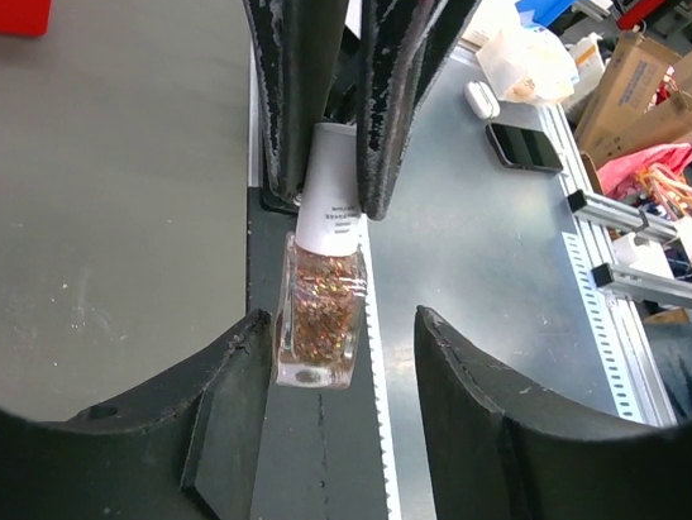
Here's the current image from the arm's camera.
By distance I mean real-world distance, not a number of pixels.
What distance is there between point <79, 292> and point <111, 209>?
Roughly 7.4 cm
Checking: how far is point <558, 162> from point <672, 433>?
Roughly 82.4 cm
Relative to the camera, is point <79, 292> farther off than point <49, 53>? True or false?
False
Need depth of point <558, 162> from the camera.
Roughly 78.0 cm
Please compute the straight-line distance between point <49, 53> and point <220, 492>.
Roughly 44.8 cm
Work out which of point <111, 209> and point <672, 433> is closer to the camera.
Point <672, 433>
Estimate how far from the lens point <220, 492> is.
Roughly 9.2 cm
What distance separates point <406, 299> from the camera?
Roughly 50.1 cm
